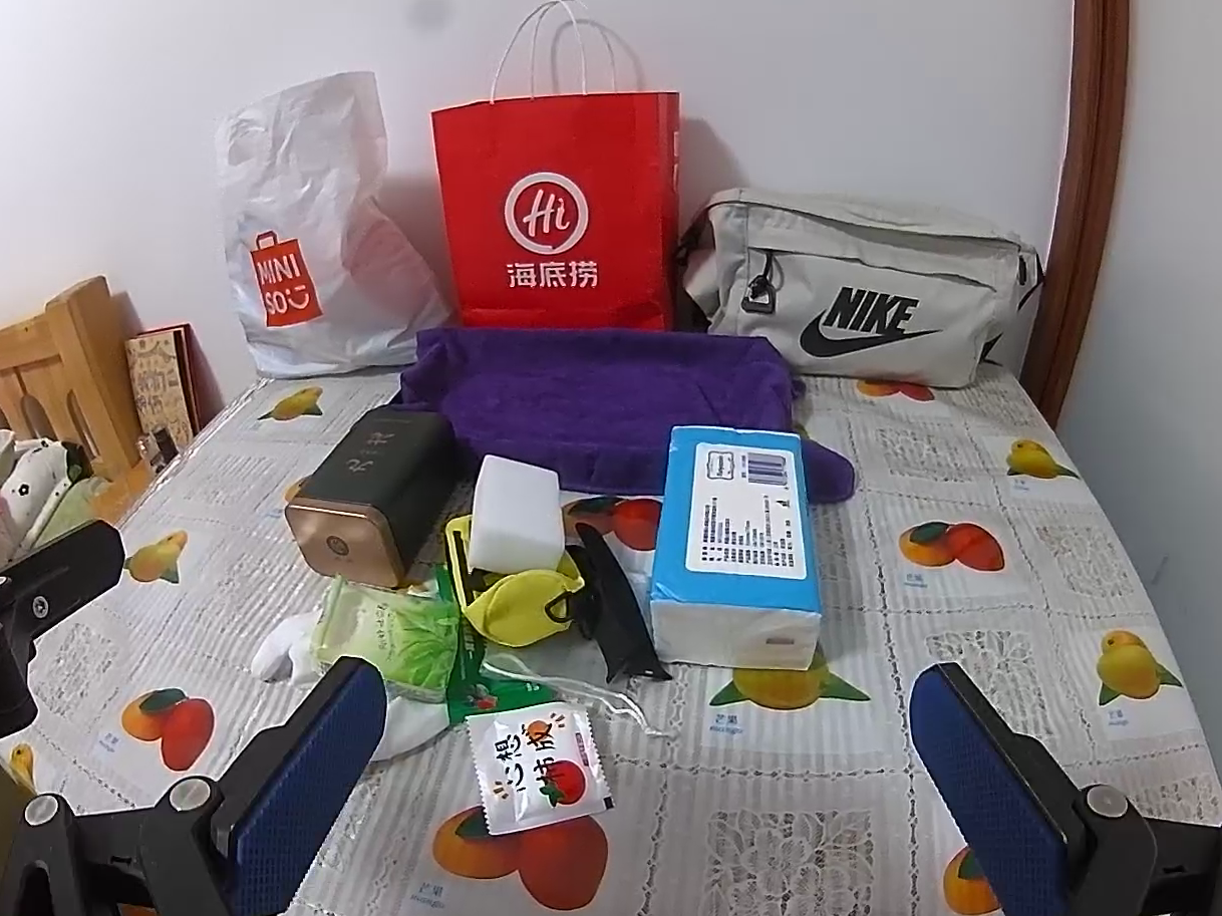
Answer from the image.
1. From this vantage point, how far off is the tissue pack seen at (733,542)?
Maybe 33.4 centimeters.
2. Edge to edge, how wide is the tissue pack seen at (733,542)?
Just about 8.7 centimeters.
